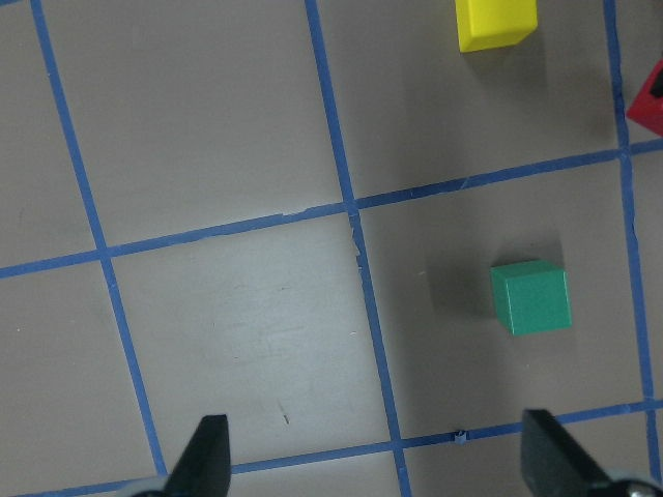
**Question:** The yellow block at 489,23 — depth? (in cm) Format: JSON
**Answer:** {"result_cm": 35.8}

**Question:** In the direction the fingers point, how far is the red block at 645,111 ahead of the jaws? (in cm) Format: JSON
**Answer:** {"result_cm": 21.4}

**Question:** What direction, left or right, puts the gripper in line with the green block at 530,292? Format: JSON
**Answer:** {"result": "right"}

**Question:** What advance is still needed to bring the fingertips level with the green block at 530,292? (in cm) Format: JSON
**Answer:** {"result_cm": 23.2}

